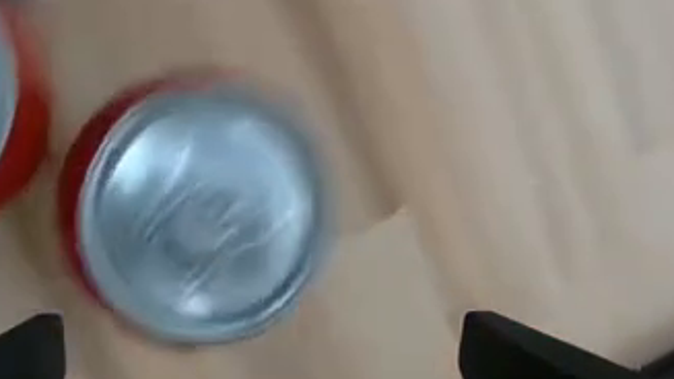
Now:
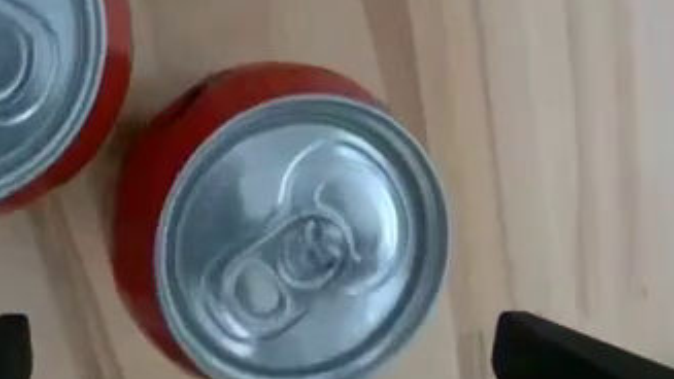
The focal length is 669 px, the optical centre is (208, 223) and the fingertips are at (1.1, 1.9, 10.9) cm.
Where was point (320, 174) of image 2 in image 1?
[210, 148]
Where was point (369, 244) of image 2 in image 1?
[265, 198]
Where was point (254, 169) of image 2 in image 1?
[156, 155]
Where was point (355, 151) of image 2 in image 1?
[236, 125]
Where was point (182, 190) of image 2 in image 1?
[98, 181]
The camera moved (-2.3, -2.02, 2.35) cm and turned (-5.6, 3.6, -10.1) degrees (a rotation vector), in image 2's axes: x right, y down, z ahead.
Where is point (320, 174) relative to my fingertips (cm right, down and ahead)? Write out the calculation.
In image 1: (210, 148)
Lens distortion: small
With the camera's turn undone = (210, 148) rotated by (5.6, -3.6, 10.1) degrees = (187, 79)
Shift in x = 187 − 320 = -133 px
Pixels from centre = 187 − 208 = -21 px
Depth = (focal length × move right − pixels from centre × move ahead) / shift = (669 × (-2.3) − (-21) × 2.35) / (-133) = (-1538.7 − (-49.35)) / (-133) = -1489.35 / (-133) = 11.2 cm
Right of the camera = (x − centre x) × depth / focal length = (320 − 208) × 11.2 / 669 = 1.9 cm
Down from the camera = (y − centre y) × depth / focal length = (174 − 223) × 11.2 / 669 = -0.8 cm
From the fingertips = (right, down, depth) − fingertips = (1.9, -0.8, 11.2) − (1.1, 1.9, 10.9) = (0.8, -2.7, 0.3) cm
Between the fingers? no
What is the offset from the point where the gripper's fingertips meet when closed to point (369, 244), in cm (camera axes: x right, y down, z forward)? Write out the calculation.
In image 1: (265, 198)
Lens distortion: small
With the camera's turn undone = (265, 198) rotated by (5.6, -3.6, 10.1) degrees = (233, 139)
Shift in x = 233 − 369 = -136 px
Pixels from centre = 233 − 208 = 25 px
Depth = (focal length × move right − pixels from centre × move ahead) / shift = (669 × (-2.3) − 25 × 2.35) / (-136) = (-1538.7 − 58.75) / (-136) = -1597.45 / (-136) = 11.7 cm
Right of the camera = (x − centre x) × depth / focal length = (369 − 208) × 11.7 / 669 = 2.8 cm
Down from the camera = (y − centre y) × depth / focal length = (244 − 223) × 11.7 / 669 = 0.4 cm
From the fingertips = (right, down, depth) − fingertips = (2.8, 0.4, 11.7) − (1.1, 1.9, 10.9) = (1.7, -1.5, 0.8) cm
Between the fingers? maybe
